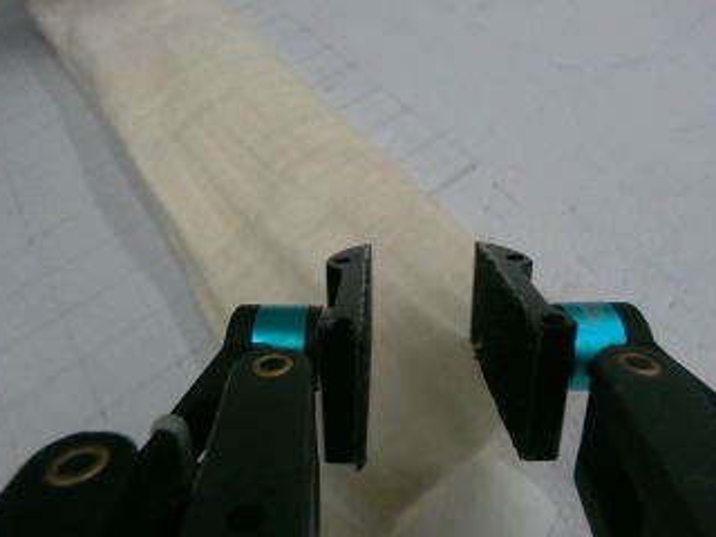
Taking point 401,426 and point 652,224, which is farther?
point 652,224

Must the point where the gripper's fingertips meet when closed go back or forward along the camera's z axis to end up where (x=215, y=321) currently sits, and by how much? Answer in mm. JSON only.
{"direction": "forward", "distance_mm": 36}

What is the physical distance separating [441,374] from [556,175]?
0.09m

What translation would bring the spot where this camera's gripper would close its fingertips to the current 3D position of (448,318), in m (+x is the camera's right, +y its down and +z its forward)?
(0.011, 0.006, 0.011)

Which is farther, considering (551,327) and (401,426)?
(401,426)

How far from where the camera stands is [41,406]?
0.14 m

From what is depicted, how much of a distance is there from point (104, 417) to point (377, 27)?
0.637 feet

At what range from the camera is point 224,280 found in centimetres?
15.4

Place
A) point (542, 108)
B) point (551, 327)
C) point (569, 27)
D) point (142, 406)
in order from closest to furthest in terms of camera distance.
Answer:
point (551, 327) < point (142, 406) < point (542, 108) < point (569, 27)

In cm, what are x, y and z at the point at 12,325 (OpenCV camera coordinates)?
(-11.1, 1.8, 15.9)

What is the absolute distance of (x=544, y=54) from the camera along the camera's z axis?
201 millimetres

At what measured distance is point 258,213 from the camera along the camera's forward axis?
0.16 meters

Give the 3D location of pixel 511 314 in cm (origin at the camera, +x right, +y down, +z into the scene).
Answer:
(2.6, 0.8, 8.1)

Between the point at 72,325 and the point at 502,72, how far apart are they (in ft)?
0.60

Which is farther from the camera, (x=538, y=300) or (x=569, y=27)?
(x=569, y=27)

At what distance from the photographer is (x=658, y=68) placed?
0.619 feet

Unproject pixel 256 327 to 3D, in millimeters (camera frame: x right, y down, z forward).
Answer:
(-16, 10, 80)

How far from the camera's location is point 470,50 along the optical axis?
209mm

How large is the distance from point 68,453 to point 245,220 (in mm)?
116

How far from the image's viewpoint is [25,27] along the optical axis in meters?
0.26

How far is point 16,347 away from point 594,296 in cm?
17.7

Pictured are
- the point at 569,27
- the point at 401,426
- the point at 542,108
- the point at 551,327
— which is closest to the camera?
the point at 551,327

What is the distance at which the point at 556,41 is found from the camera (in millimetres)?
205

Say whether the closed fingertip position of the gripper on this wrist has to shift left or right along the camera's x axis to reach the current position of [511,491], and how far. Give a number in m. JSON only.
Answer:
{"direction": "right", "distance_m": 0.024}

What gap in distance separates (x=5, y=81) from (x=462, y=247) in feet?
0.77

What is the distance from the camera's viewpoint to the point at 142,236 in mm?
173

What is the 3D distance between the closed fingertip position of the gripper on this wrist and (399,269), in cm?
2.3
